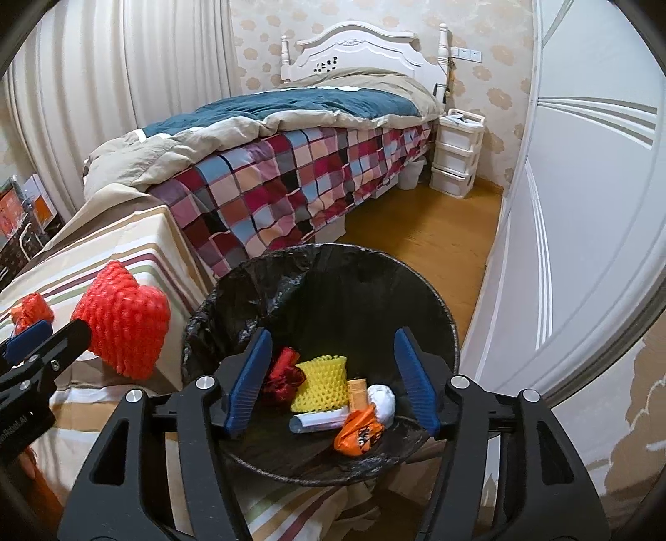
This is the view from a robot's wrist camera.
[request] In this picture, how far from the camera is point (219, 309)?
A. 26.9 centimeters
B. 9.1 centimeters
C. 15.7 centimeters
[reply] A.
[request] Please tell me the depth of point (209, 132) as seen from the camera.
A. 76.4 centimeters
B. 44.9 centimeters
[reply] B.
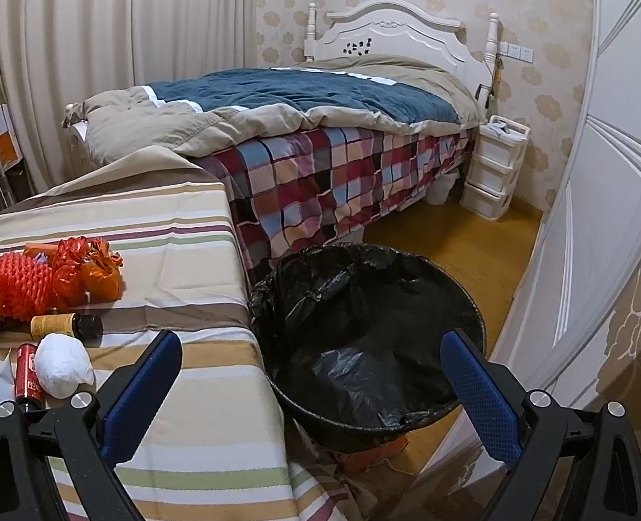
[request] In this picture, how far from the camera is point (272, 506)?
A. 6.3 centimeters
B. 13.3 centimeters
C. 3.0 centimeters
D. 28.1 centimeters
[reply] B.
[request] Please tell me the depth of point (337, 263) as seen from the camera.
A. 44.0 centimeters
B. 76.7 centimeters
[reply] A.
